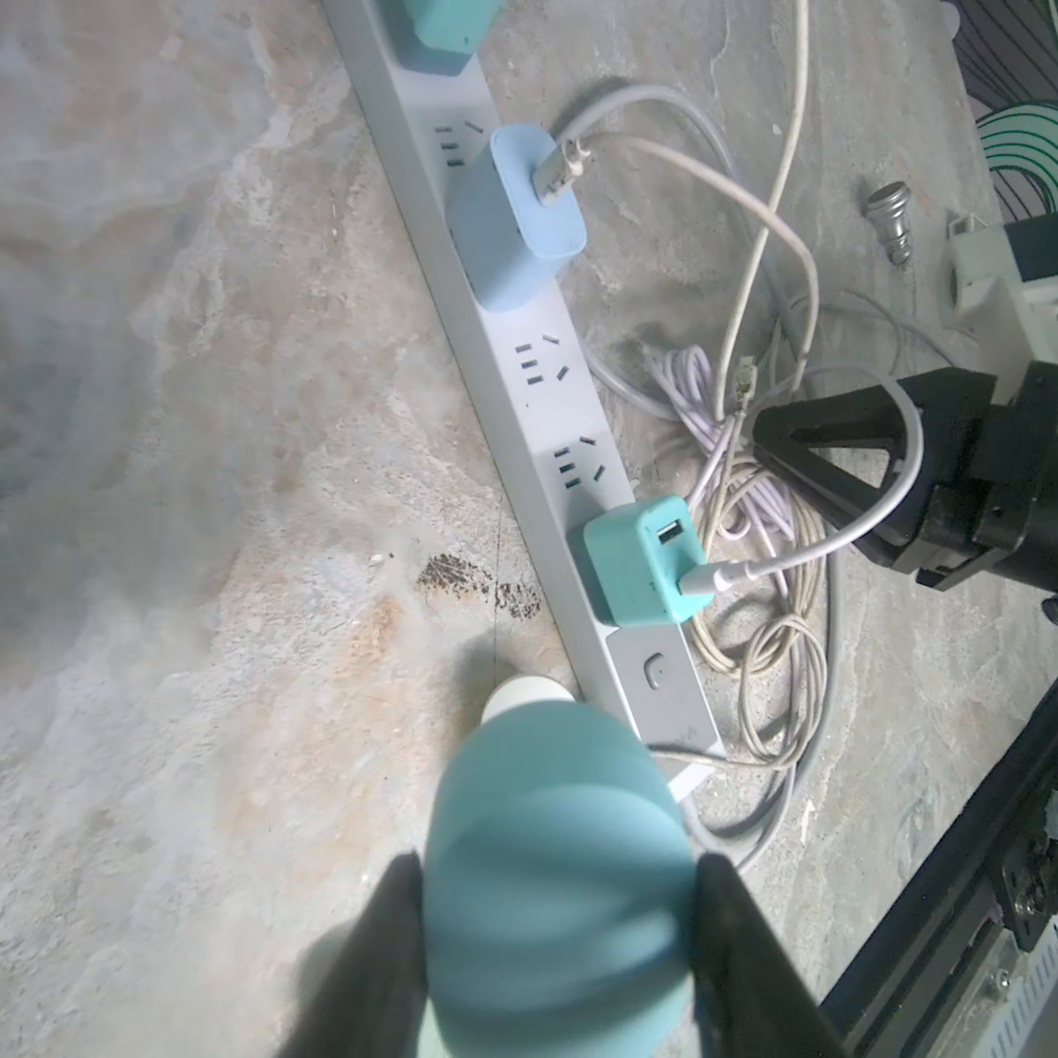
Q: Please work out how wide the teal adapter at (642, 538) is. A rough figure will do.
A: 0.04 m
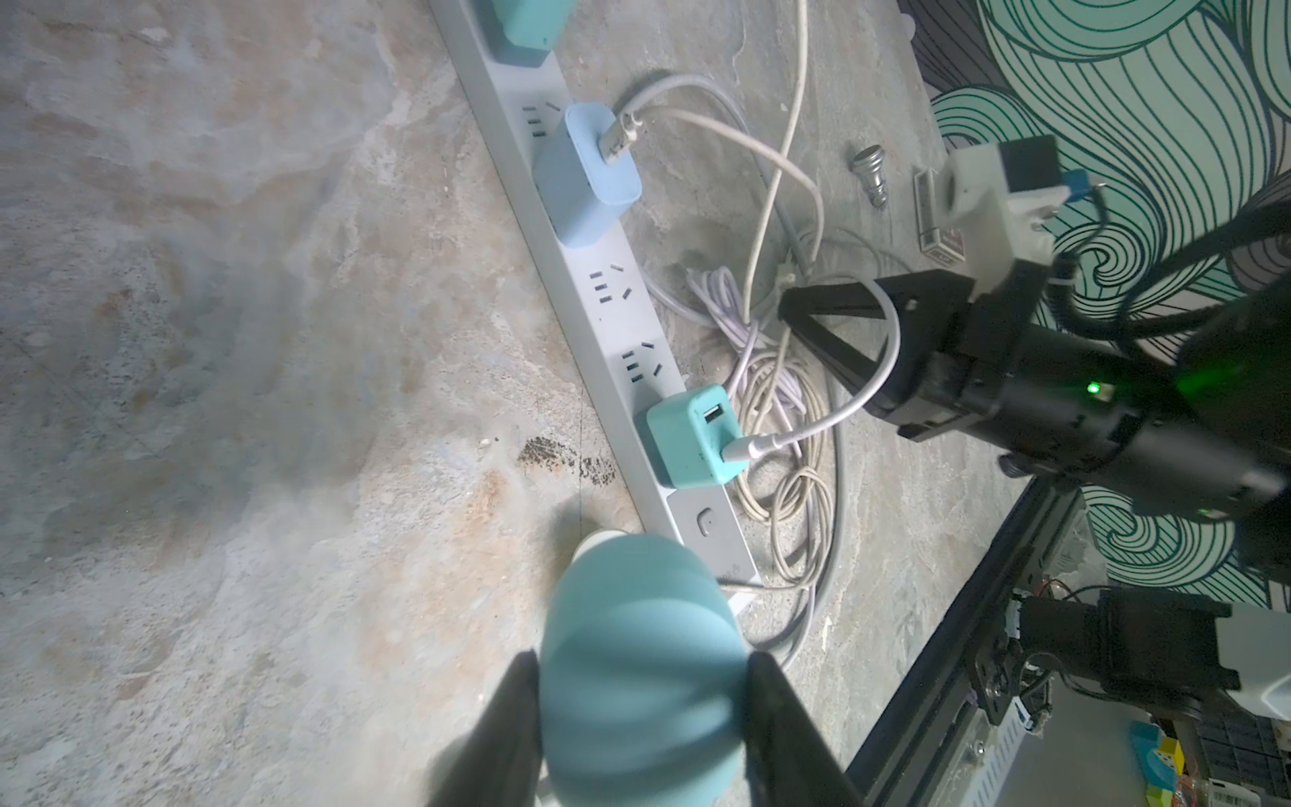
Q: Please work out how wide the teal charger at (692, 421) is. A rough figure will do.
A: 0.04 m
